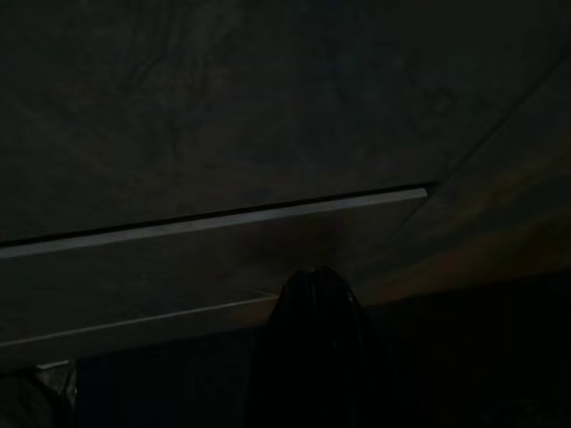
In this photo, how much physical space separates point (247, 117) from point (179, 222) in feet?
0.319

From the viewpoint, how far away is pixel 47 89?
108mm

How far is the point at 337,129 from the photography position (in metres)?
0.154

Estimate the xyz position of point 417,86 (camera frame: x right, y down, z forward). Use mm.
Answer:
(47, -48, 139)

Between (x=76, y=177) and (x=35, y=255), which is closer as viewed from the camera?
(x=76, y=177)

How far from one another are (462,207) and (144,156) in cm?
22.3

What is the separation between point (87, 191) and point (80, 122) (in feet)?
0.151

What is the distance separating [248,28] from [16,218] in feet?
0.477

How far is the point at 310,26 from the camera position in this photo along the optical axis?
10.5cm

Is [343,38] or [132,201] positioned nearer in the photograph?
[343,38]

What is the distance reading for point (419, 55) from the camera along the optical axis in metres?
0.124

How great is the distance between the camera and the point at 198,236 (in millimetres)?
222

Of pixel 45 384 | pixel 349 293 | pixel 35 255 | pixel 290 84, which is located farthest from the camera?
pixel 45 384

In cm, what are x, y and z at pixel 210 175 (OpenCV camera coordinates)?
(-3.9, -1.7, 16.6)

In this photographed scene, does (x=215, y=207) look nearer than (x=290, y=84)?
No

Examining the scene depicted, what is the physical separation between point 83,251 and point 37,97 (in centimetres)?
12.3

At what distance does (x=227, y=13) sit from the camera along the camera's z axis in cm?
9.7

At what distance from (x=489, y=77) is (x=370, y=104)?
4.7 cm

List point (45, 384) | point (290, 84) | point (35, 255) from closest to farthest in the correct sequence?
point (290, 84)
point (35, 255)
point (45, 384)

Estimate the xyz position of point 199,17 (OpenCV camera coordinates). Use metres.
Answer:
(-0.026, -0.052, 0.096)

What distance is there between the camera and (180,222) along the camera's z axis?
209 millimetres

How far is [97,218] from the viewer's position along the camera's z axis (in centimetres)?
18.1

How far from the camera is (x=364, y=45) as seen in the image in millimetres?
115
